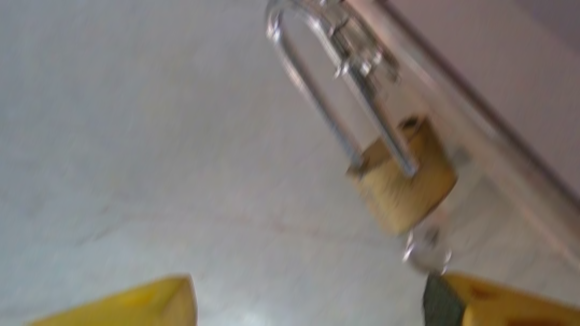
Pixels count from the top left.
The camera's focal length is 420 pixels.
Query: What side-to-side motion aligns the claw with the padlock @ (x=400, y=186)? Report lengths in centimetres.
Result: Right: 2.7 centimetres
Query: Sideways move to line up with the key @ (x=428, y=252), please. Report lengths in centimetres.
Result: Right: 4.1 centimetres
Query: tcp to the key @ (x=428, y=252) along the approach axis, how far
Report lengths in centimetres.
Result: About 4.6 centimetres
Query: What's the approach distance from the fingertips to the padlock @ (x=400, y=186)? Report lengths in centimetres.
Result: About 3.8 centimetres
